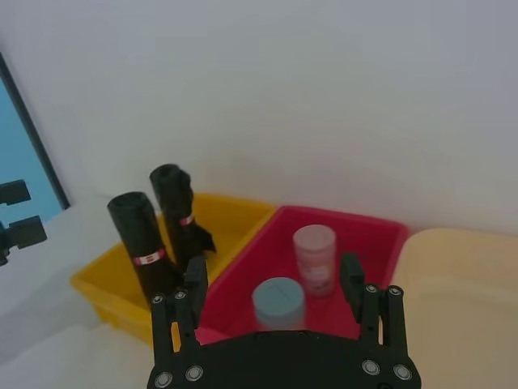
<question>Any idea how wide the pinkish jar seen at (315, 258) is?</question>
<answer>I'd estimate 4.8 centimetres.</answer>
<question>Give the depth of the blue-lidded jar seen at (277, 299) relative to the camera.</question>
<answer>Around 30.4 centimetres.</answer>
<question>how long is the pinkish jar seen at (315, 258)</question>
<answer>Around 8.8 centimetres, longest side.</answer>
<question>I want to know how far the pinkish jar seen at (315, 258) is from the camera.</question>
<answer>About 37.0 centimetres from the camera.</answer>
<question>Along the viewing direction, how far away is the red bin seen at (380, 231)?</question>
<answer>41.5 centimetres or so.</answer>
